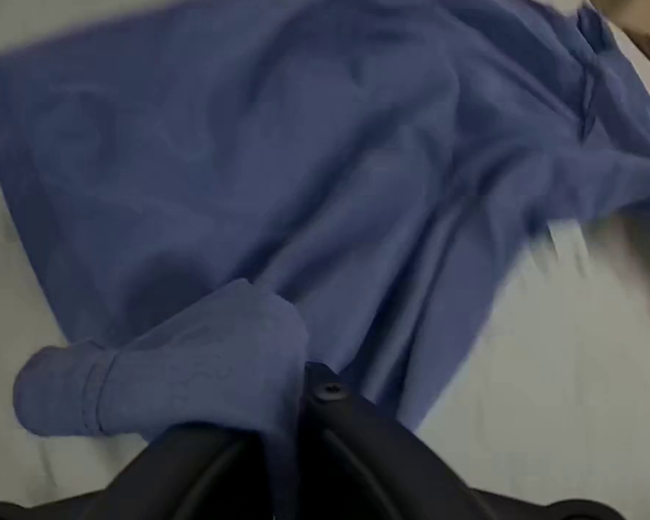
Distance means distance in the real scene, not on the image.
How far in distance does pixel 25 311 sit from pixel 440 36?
0.301 meters

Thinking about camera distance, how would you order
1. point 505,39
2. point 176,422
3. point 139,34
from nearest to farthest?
point 176,422, point 139,34, point 505,39

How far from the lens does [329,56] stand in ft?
0.763

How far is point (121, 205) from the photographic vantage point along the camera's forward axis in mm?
168

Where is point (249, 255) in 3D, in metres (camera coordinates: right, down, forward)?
(-0.033, -0.002, 0.179)

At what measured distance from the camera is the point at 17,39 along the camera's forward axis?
0.618 feet

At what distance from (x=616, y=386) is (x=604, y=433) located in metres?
0.031

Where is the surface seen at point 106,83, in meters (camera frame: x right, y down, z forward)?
(-0.118, -0.093, 0.189)

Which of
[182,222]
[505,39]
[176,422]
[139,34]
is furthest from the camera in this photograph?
[505,39]

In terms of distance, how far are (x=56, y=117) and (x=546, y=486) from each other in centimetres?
31.2

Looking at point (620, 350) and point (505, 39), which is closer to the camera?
point (620, 350)

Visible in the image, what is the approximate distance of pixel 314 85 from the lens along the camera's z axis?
0.220 meters

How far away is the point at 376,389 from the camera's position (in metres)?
0.171

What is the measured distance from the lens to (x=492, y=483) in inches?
6.66

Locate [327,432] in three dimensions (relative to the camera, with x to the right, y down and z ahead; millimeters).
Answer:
(1, 36, 83)

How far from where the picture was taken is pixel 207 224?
6.99 inches

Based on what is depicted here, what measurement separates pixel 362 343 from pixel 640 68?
54.3 cm

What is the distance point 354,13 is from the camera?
9.95 inches

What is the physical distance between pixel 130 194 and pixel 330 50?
0.151m

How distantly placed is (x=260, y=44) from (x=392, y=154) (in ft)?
0.339

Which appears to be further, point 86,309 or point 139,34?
point 139,34

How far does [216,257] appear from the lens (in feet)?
0.568
